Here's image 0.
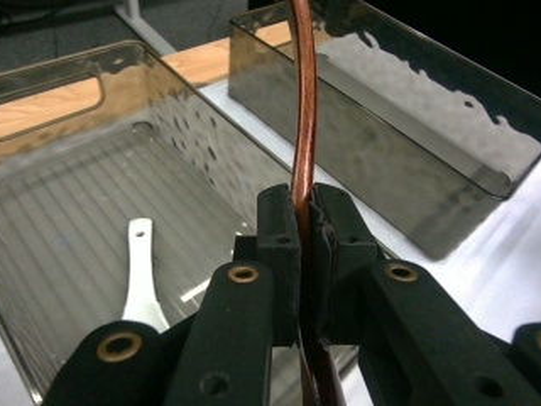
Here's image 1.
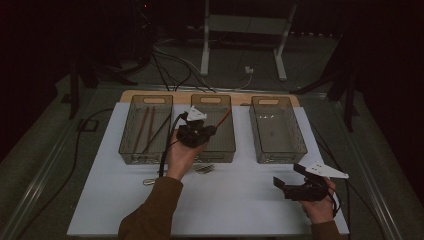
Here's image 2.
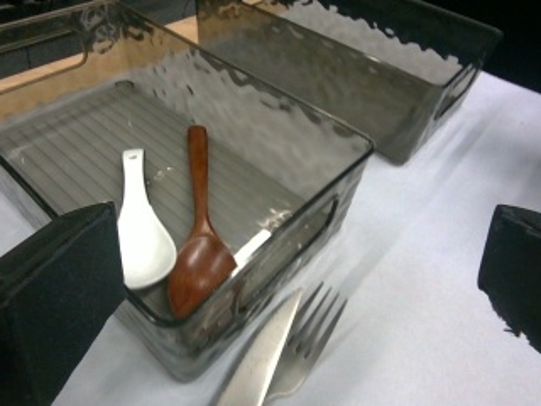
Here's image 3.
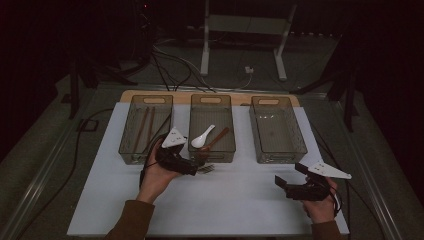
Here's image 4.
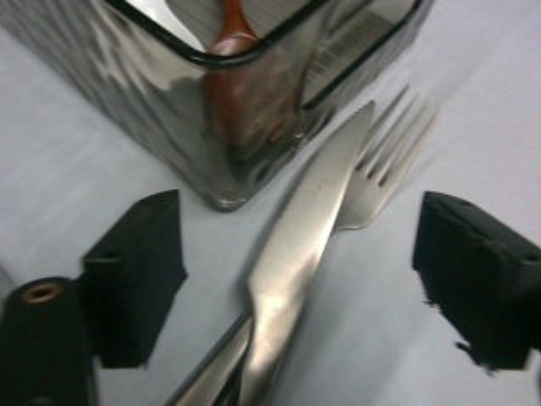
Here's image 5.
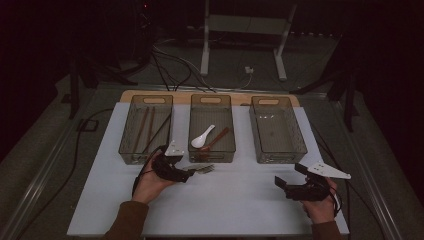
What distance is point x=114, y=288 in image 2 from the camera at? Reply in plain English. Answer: 82mm.
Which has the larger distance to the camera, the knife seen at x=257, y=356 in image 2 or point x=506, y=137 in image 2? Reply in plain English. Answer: The more distant is point x=506, y=137 in image 2.
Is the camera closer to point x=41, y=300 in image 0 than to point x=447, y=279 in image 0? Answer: yes
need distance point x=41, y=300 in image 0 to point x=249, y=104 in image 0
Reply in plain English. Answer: Estimated: 236mm.
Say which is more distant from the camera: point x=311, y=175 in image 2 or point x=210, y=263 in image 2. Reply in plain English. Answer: That would be point x=311, y=175 in image 2.
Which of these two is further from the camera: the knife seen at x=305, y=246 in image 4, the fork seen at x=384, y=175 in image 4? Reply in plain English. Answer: The fork is farther.
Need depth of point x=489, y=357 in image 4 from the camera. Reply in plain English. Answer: The camera is 71mm from point x=489, y=357 in image 4.
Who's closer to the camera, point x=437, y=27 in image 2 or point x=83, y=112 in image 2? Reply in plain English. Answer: Point x=83, y=112 in image 2, by the look of it.
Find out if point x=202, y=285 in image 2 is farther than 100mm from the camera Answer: yes
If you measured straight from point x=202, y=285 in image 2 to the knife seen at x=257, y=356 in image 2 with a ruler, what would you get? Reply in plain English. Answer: 48mm
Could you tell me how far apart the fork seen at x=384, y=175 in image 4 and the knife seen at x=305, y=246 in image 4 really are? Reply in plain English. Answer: Around 52mm.
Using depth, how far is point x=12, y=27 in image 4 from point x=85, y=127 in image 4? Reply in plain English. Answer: I'd say 64mm.
